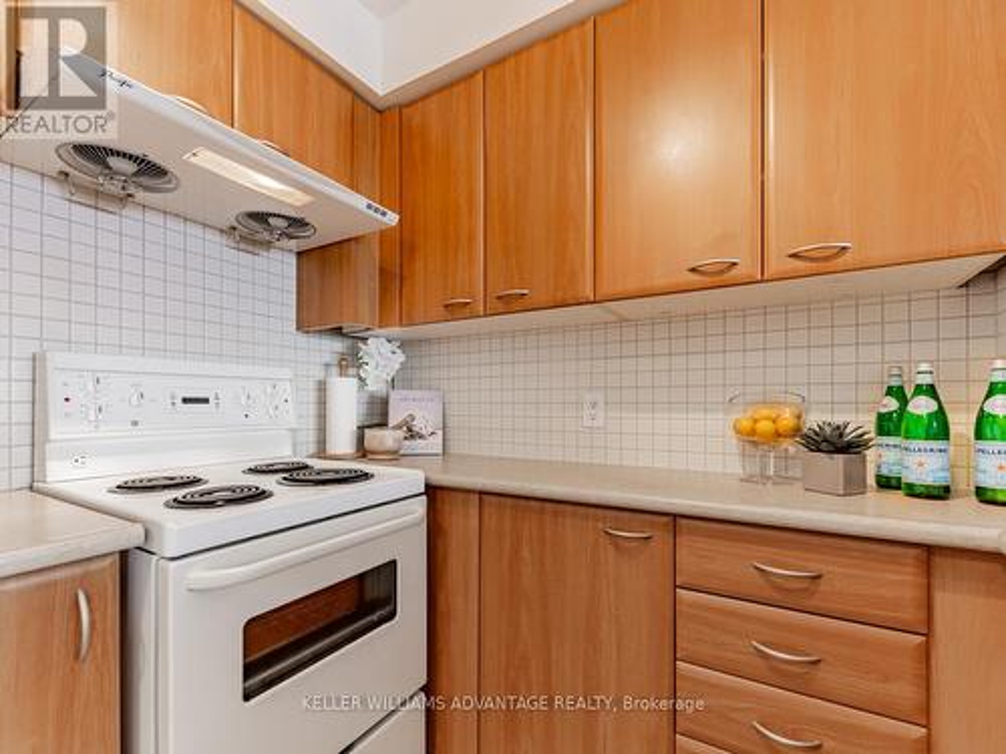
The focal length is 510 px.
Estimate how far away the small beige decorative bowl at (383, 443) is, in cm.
180.6
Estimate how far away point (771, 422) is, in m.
1.293
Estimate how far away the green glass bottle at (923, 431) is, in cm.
110.2
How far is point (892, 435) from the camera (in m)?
1.212
